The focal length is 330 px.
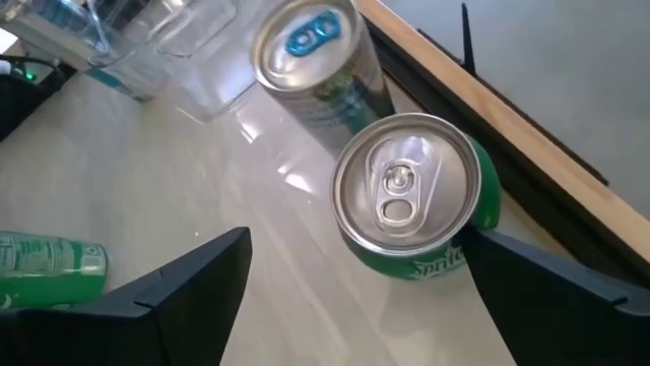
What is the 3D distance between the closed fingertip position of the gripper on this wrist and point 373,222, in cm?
1.1

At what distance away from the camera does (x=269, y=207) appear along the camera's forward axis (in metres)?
0.279

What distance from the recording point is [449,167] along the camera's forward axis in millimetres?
114

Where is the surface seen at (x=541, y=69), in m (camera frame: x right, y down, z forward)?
(0.154, -0.083, 0.238)

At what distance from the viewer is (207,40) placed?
14.32 inches

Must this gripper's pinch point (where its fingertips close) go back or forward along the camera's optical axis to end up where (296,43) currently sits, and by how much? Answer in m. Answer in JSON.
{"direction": "forward", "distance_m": 0.029}

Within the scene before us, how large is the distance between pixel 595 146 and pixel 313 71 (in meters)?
0.199

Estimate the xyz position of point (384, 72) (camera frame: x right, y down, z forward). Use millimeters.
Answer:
(45, -94, 279)

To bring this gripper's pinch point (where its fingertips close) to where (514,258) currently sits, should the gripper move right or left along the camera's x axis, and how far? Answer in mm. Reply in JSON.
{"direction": "right", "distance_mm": 35}

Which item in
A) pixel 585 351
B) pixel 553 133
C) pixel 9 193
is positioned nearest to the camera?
pixel 585 351

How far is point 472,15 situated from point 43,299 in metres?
0.418

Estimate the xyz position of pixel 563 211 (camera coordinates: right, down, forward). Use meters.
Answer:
(0.142, 0.017, 0.199)

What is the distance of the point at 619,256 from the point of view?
0.602ft

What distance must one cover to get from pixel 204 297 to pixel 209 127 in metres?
0.280

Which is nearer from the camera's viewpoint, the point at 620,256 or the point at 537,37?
the point at 620,256

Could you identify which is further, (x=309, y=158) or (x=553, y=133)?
(x=309, y=158)

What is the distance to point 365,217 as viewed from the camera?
0.391 ft

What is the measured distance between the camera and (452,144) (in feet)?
0.383

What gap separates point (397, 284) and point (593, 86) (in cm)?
19.1

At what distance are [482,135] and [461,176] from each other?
131mm

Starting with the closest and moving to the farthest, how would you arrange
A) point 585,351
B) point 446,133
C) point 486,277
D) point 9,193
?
point 585,351, point 486,277, point 446,133, point 9,193

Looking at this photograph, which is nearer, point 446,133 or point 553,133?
point 446,133

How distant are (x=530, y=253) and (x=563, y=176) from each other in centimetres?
15.2

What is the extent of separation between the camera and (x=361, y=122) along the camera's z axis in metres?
0.164

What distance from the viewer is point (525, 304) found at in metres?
0.078

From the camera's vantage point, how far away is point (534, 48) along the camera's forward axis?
0.244 m

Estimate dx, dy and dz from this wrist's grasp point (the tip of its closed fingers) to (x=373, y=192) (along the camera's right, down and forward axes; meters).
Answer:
(0.005, -0.015, 0.011)
